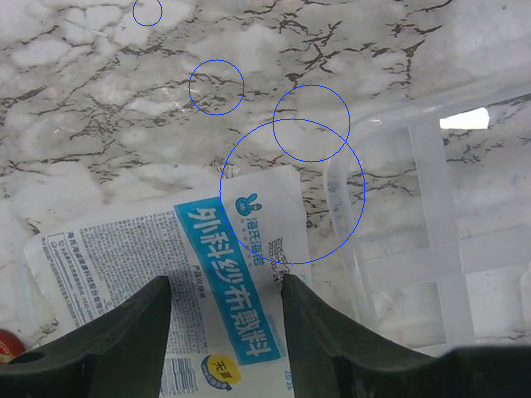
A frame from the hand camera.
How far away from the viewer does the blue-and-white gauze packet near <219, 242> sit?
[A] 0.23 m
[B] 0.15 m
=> [B] 0.15 m
